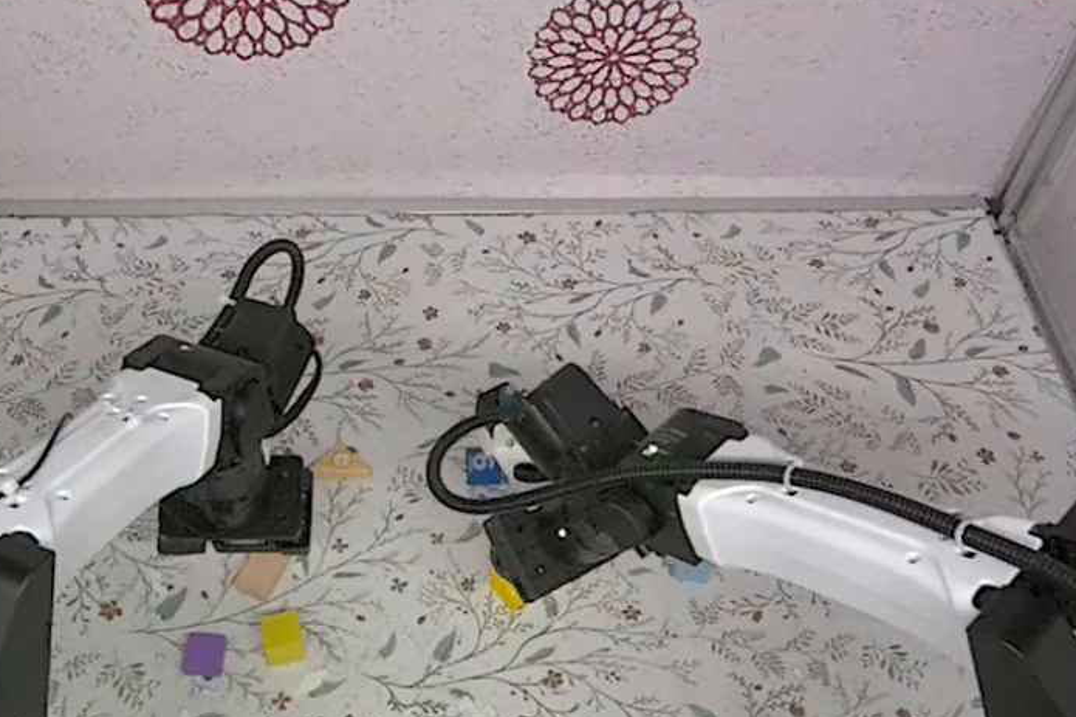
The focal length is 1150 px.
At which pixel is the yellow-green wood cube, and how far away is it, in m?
(285, 641), 0.911 m
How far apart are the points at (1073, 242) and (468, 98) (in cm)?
65.5
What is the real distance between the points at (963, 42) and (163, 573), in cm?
91.2
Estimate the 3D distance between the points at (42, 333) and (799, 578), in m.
0.790
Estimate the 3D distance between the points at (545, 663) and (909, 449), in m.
0.399
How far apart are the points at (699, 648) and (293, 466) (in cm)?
36.3
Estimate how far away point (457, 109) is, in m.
1.198
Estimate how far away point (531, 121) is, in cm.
121.7
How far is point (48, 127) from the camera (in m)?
1.203
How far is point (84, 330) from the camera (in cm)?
113.4
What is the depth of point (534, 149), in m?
1.242
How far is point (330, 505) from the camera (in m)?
1.009
